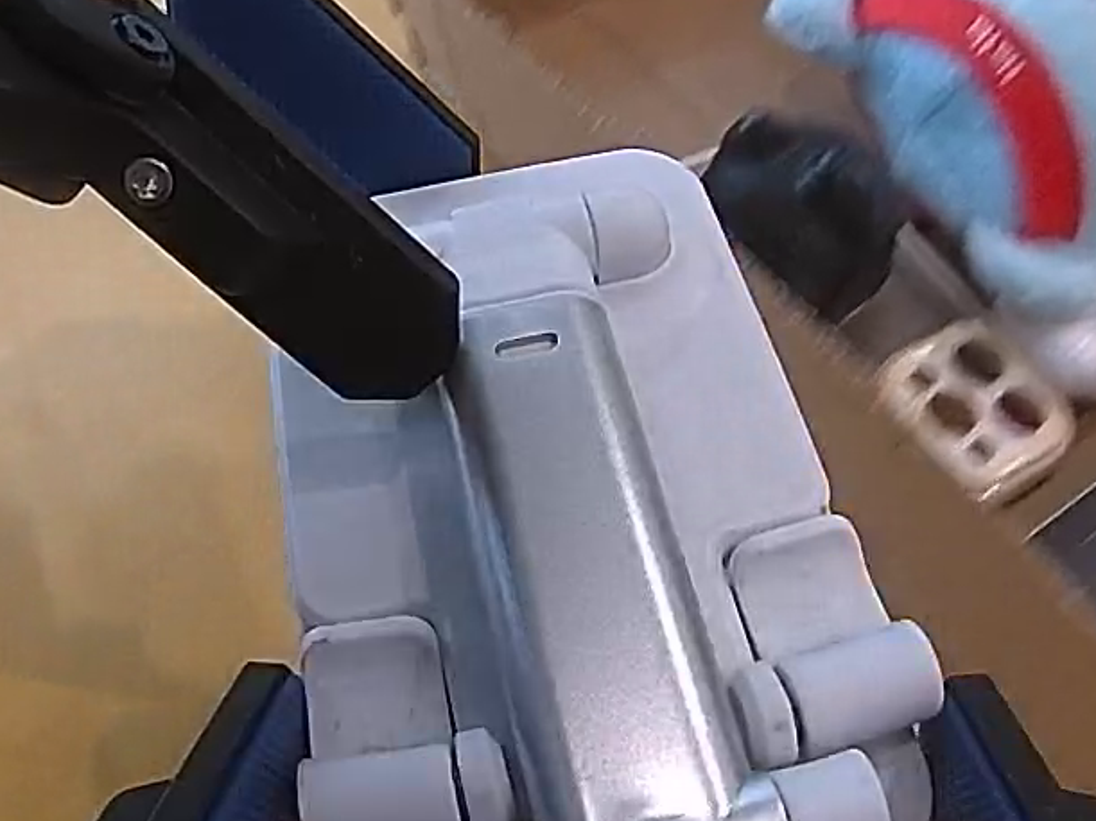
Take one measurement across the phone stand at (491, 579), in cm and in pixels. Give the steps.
Real size ≈ 6.0 cm
Opposite edges: (301, 628), (829, 492)
Apparent size = √((829 - 301)² + (628 - 492)²) = 545 px
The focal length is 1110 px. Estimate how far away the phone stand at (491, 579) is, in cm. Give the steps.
Depth = focal length × real size / apparent size = 1110 × 6.0 / 545 = 12.2 cm
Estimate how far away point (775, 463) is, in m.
0.125
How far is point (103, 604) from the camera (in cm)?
23.1
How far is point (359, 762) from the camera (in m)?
0.105
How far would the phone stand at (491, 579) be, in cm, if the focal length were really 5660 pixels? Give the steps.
Depth = focal length × real size / apparent size = 5660 × 6.0 / 545 = 62.3 cm
